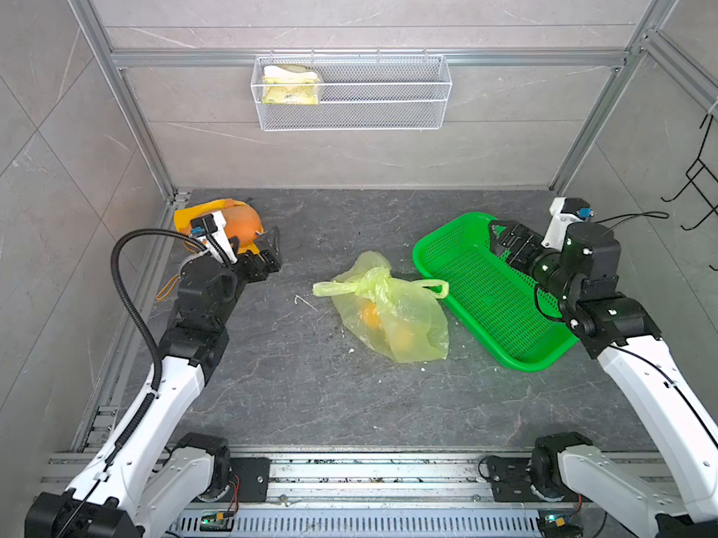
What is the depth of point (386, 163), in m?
1.201
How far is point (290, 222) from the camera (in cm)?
116.6
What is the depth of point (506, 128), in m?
1.100
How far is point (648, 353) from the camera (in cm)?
48.3
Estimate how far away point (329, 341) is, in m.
0.928
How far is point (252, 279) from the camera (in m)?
0.707
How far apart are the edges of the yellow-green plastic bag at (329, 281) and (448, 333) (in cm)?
28.5
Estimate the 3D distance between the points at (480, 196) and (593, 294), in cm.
69.0
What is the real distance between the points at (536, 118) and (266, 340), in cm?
89.5
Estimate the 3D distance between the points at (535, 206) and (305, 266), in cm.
69.5
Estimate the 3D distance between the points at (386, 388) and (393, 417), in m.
0.059
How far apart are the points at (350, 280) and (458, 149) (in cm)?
54.8
